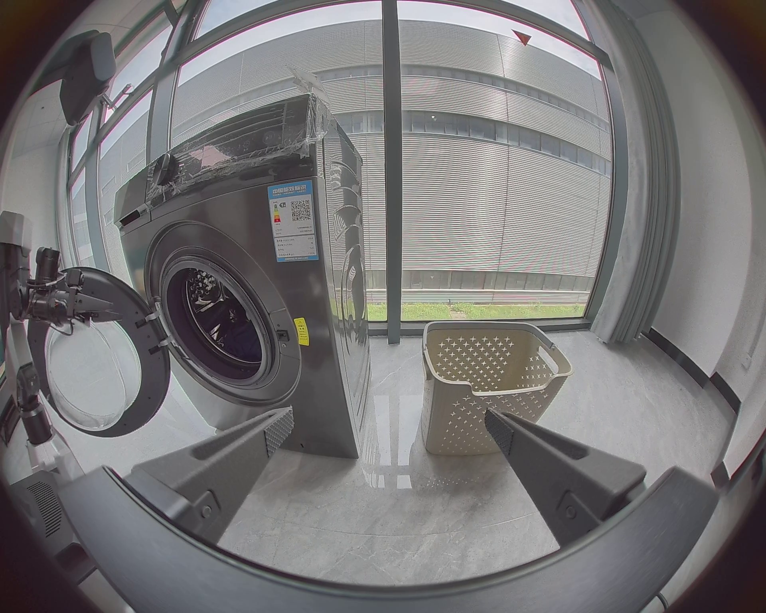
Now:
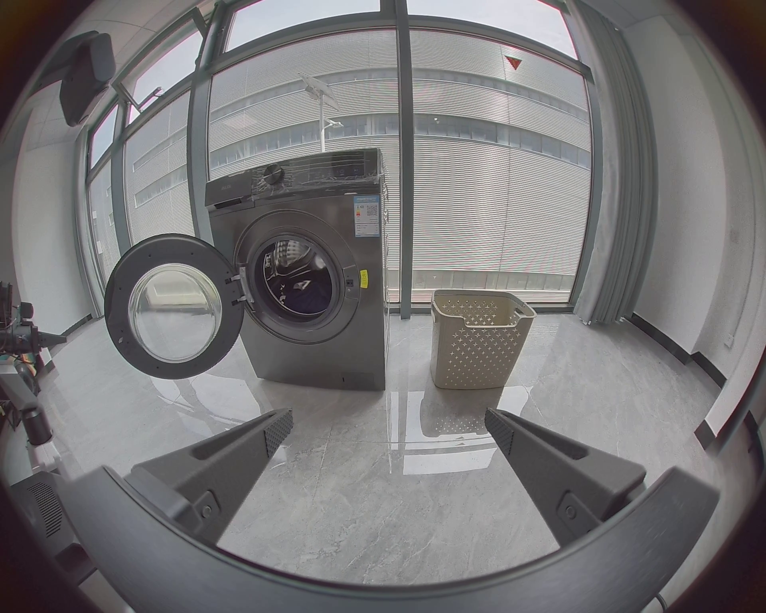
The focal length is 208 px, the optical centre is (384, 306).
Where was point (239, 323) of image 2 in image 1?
[165, 375]
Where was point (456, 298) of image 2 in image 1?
[458, 334]
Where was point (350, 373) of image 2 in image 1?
[310, 439]
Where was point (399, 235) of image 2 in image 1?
[385, 235]
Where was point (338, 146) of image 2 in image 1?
hidden
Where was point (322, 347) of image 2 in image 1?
[268, 410]
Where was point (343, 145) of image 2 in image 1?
hidden
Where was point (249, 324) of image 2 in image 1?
[182, 371]
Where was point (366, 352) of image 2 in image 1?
[326, 422]
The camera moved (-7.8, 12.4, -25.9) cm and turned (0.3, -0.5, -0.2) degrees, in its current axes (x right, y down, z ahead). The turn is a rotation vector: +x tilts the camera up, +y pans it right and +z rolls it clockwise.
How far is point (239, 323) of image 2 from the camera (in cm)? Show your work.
Same point in image 1: (165, 375)
Lens distortion: too large to triangulate
Depth ≈ 63.3 cm
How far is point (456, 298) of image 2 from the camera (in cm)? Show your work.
Same point in image 1: (458, 334)
Lens distortion: small
Corrected for the turn = (458, 334) rotated by (-0.3, 0.5, 0.2) degrees = (460, 335)
Disparity in y = 335 - 298 = 37 px
Pixels from centre = 335 - 306 = 29 px
Depth = (focal length * move down - pixels from centre * move ahead) / disparity = (208 * 12.4 - 29 * (-25.9)) / 37 = (2579.2 - (-751.1)) / 37 = 3330.3 / 37 = 90.0 cm
